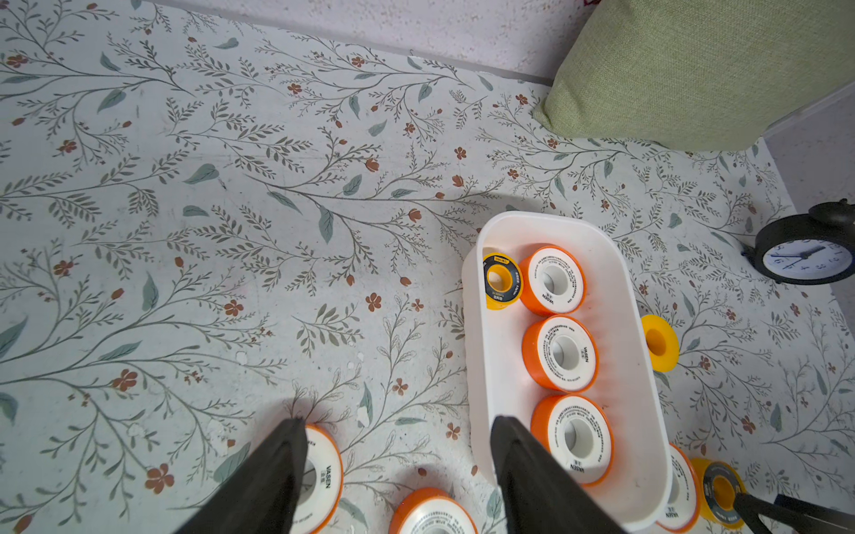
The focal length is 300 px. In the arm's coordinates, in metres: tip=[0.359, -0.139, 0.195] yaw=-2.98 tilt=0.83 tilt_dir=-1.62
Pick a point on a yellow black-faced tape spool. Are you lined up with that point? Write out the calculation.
Yellow black-faced tape spool: pixel (503, 279)
Going straight down, the gripper lands at: (361, 398)
Gap right in the image ≈ 0.148 m
Gap up in the image ≈ 0.111 m
Image right, in the arm's axes = (cos(yaw), sin(yaw)) = (cos(-2.98), sin(-2.98)) = (-0.987, -0.161)
Image up, in the arm's axes = (-sin(yaw), cos(yaw)) = (0.161, -0.987)
Move = gap right × image right + gap up × image up = 0.148 × (-0.987, -0.161) + 0.111 × (0.161, -0.987) = (-0.128, -0.133) m
Goal = tip + move = (0.359, -0.139) + (-0.128, -0.133) = (0.231, -0.272) m
Length of the move = √((-0.128)² + (-0.133)²) = 0.185 m
Lined up (within 0.02 m)? 0.185 ≥ 0.02, so no
